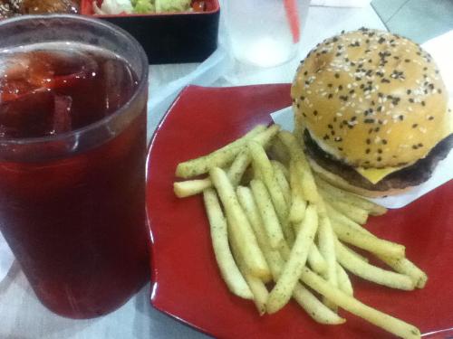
[INFO] grip width for the sesame seed bun at (371, 99) (inches): 4.0
[INFO] the melted cheese slice at (377, 173) depth from viewpoint (inches): 19.5
[INFO] object length the french fry at (279, 264) (inches): 3.6
[INFO] point-to-point distance the bottom bun at (350, 186)–the french fry at (279, 264) (inches): 3.7
